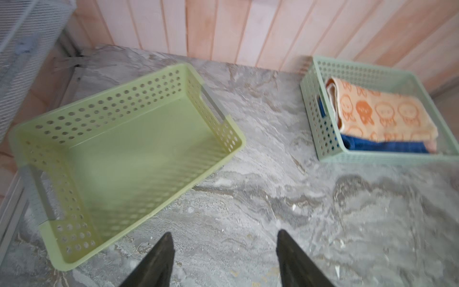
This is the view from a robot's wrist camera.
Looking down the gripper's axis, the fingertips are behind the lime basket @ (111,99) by 23 centimetres.
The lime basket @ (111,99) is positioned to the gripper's left.
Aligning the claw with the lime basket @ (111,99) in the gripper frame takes 20 centimetres to the left and 3 centimetres up.
